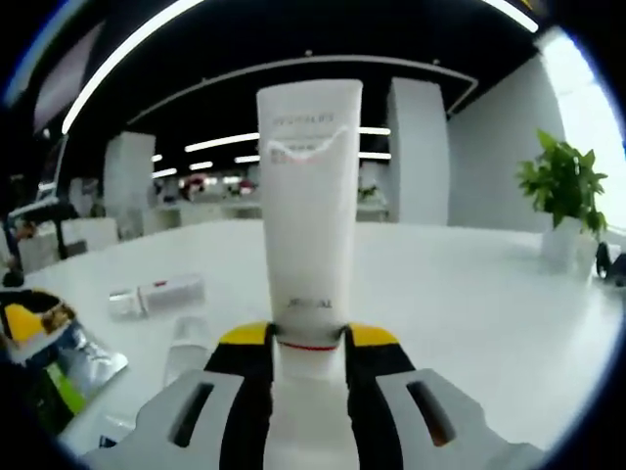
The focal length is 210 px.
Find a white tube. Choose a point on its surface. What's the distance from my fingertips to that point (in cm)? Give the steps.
Where the fingertips would meet: at (328, 318), depth ≈ 12.8 cm
White tube: at (309, 119), depth ≈ 9.0 cm
Forward = object depth − fingertip depth = 9.0 − 12.8 = -3.8 cm
Right of the fingertips ≈ -1.2 cm
Down from the fingertips ≈ -11.0 cm
Straight-line distance = √(forward² + right² + down²) = √((-3.8)² + (-1.2)² + (-11.0)²) = 11.7 cm
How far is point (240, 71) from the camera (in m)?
2.069
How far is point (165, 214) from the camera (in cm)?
283.3
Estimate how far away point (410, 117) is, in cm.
212.3
